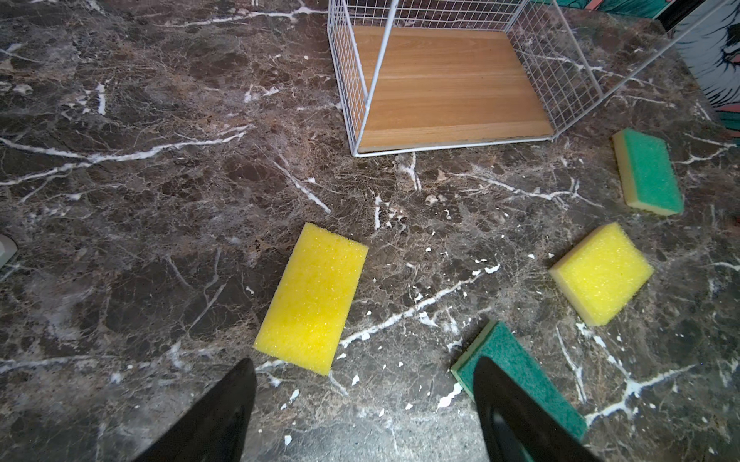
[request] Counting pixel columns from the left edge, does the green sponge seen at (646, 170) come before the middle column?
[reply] no
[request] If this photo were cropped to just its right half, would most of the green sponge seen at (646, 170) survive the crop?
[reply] yes
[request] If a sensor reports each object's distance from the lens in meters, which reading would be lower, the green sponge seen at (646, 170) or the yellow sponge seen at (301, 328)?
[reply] the yellow sponge
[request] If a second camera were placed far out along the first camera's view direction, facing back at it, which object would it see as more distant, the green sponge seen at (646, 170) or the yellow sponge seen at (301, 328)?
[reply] the yellow sponge
